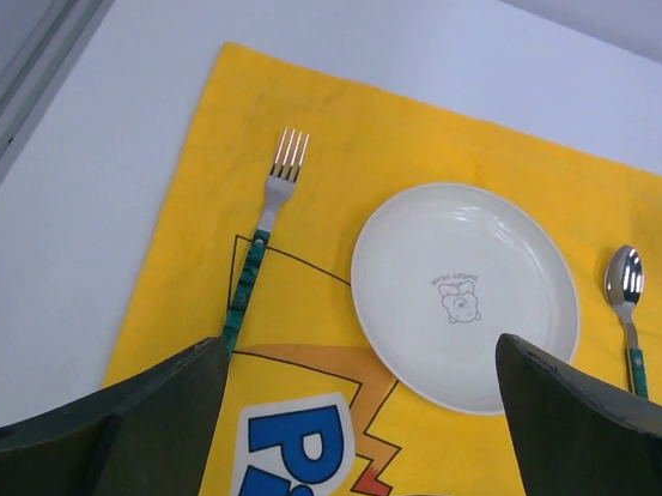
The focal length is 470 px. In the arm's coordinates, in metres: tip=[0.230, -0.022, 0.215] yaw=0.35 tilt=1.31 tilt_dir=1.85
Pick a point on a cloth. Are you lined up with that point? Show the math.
Cloth: pixel (328, 442)
Where the gripper would land if lowered vertically: (289, 430)
Gap right in the image: about 0.028 m
Gap up in the image: about -0.007 m
Image right, in the arm's axes = (cos(yaw), sin(yaw)) = (cos(0.35), sin(0.35)) = (0.939, 0.343)
Image up, in the arm's axes = (-sin(yaw), cos(yaw)) = (-0.343, 0.939)
Move = gap right * image right + gap up * image up = 0.028 * (0.939, 0.343) + (-0.007) * (-0.343, 0.939) = (0.029, 0.003) m
Goal = tip + move = (0.230, -0.022) + (0.029, 0.003) = (0.259, -0.019) m
Length of the move = sqrt(0.029^2 + 0.003^2) = 0.029 m
Lined up (within 0.02 m)? 0.029 >= 0.02, so no
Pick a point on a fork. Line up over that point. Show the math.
Fork: pixel (285, 168)
Where the gripper would land if lowered vertically: (289, 430)
Gap right in the image: about -0.019 m
Gap up in the image: about 0.217 m
Image right, in the arm's axes = (cos(yaw), sin(yaw)) = (cos(0.35), sin(0.35)) = (0.939, 0.343)
Image up, in the arm's axes = (-sin(yaw), cos(yaw)) = (-0.343, 0.939)
Move = gap right * image right + gap up * image up = -0.019 * (0.939, 0.343) + 0.217 * (-0.343, 0.939) = (-0.092, 0.197) m
Goal = tip + move = (0.230, -0.022) + (-0.092, 0.197) = (0.138, 0.175) m
Length of the move = sqrt((-0.092)^2 + 0.197^2) = 0.217 m
Already lined up (within 0.02 m)? 0.217 >= 0.02, so no
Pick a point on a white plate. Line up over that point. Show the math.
White plate: pixel (455, 270)
Where the gripper would land if lowered vertically: (289, 430)
Gap right in the image: about 0.132 m
Gap up in the image: about 0.137 m
Image right, in the arm's axes = (cos(yaw), sin(yaw)) = (cos(0.35), sin(0.35)) = (0.939, 0.343)
Image up, in the arm's axes = (-sin(yaw), cos(yaw)) = (-0.343, 0.939)
Move = gap right * image right + gap up * image up = 0.132 * (0.939, 0.343) + 0.137 * (-0.343, 0.939) = (0.077, 0.174) m
Goal = tip + move = (0.230, -0.022) + (0.077, 0.174) = (0.307, 0.152) m
Length of the move = sqrt(0.077^2 + 0.174^2) = 0.190 m
Already lined up (within 0.02 m)? 0.190 >= 0.02, so no
